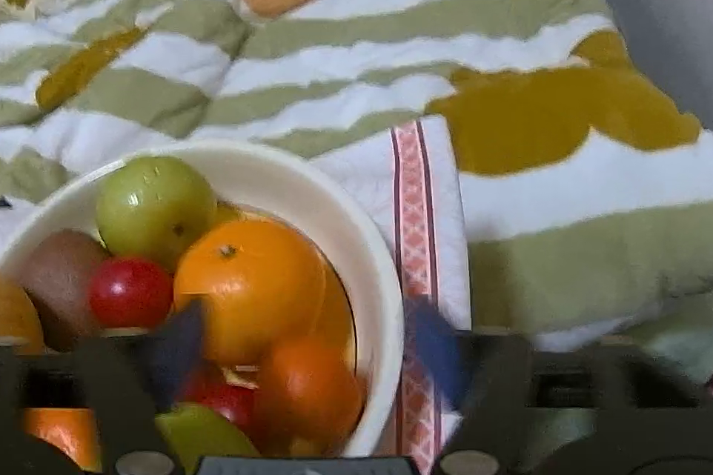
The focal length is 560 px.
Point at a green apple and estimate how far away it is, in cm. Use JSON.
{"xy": [155, 209], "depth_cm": 22.6}
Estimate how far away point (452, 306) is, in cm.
21.6
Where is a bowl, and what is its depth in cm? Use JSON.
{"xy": [383, 313], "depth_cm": 19.2}
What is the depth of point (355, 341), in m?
0.21
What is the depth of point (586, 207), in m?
0.34
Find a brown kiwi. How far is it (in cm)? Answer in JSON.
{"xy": [64, 276], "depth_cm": 21.7}
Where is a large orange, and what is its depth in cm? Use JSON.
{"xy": [250, 287], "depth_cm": 19.0}
